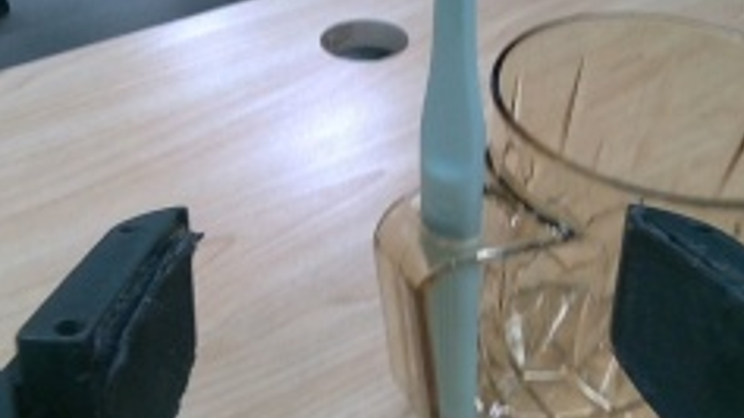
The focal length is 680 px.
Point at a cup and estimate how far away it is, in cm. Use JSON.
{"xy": [654, 111], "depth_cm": 19.2}
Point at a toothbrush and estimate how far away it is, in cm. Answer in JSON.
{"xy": [450, 117], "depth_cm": 13.3}
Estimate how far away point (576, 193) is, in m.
0.13
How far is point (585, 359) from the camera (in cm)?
16.4
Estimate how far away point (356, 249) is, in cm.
26.0
